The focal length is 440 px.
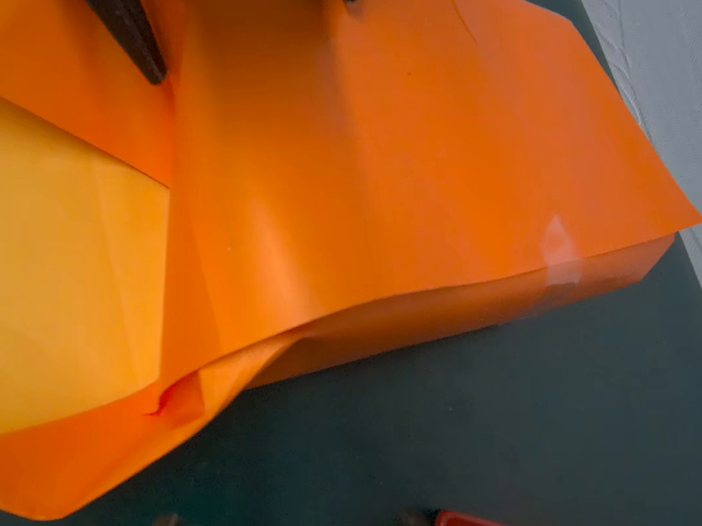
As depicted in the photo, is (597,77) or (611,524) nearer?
(597,77)

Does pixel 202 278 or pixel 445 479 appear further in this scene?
pixel 445 479

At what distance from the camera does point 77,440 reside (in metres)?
0.12

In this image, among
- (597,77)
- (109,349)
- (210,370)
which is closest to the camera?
(210,370)

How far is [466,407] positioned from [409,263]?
0.477 ft

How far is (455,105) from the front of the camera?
15.3 cm

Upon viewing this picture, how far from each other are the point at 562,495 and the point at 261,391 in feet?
0.60

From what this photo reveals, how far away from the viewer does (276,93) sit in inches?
4.64

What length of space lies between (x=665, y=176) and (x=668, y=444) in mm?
211

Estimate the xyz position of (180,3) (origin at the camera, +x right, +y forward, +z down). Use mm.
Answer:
(-46, 115, -64)

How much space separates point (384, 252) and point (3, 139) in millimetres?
137

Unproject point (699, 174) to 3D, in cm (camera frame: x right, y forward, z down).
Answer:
(30.4, 46.2, -7.1)

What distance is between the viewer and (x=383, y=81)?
13.8 cm

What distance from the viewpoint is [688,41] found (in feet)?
1.58

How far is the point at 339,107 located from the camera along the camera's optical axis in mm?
126

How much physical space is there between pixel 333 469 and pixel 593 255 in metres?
0.12

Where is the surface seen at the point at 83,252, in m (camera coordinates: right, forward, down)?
(-0.094, 0.142, -0.004)

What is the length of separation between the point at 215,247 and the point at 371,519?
0.14 metres

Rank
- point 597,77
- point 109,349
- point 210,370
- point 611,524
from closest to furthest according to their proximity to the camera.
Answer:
point 210,370, point 109,349, point 597,77, point 611,524

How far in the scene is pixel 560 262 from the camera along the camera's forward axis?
0.15m

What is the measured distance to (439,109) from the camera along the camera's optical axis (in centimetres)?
14.8

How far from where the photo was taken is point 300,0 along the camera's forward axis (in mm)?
130

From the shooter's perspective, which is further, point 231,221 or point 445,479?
point 445,479
